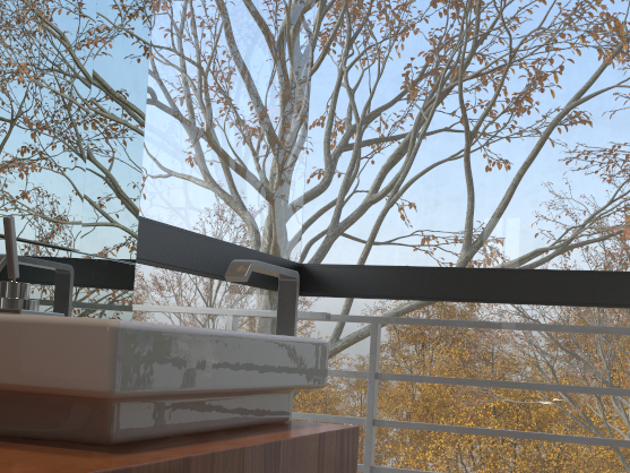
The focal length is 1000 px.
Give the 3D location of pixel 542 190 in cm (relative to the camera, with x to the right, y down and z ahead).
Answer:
(108, -21, 485)

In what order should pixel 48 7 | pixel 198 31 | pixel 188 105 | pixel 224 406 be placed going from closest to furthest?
pixel 224 406
pixel 48 7
pixel 198 31
pixel 188 105

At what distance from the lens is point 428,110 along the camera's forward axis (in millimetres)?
16062

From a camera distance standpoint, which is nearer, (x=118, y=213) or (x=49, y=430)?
(x=49, y=430)

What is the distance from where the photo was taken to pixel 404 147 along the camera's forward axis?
1690cm

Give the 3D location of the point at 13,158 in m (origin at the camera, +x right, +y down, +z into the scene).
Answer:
(-0.47, -0.12, 1.53)

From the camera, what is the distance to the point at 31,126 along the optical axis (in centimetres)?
158

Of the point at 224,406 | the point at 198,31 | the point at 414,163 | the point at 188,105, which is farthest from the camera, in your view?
the point at 188,105

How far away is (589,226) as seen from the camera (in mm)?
14024

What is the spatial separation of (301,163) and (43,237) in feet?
11.8

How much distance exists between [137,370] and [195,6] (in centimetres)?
350

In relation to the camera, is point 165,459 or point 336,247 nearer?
point 165,459

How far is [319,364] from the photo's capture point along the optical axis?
1.73 meters

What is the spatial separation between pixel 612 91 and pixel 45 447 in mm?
4088

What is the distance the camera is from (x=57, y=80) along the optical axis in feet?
5.40

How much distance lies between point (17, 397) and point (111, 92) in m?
0.78

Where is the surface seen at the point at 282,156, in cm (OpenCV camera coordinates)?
(-44, -105, 1339)

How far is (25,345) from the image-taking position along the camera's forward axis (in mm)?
1117

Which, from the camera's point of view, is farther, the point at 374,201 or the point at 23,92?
the point at 374,201

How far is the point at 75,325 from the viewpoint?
110 cm

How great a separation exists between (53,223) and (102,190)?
192mm

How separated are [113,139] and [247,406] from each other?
0.60m

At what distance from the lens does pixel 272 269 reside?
185cm
